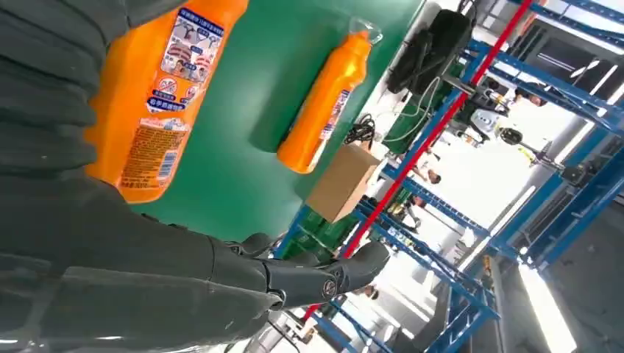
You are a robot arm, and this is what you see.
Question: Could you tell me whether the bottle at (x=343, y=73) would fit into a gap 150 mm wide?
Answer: yes

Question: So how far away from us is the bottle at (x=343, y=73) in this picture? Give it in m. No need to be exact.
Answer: about 0.55 m

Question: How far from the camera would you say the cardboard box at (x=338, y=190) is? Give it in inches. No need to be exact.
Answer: about 39 in

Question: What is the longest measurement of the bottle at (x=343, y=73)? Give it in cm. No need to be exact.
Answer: about 29 cm

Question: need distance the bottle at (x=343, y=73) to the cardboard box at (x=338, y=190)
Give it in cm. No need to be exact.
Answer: about 49 cm

